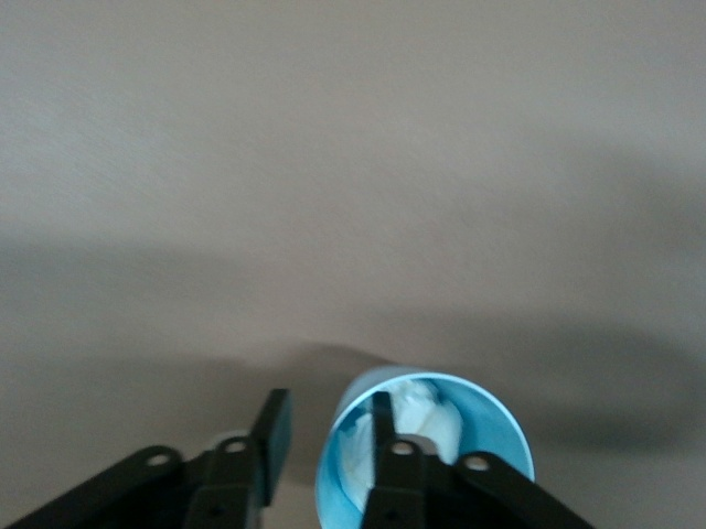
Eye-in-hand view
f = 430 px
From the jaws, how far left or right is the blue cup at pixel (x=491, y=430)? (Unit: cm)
6.9 cm right.
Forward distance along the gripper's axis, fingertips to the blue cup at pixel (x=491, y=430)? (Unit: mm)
21 mm.
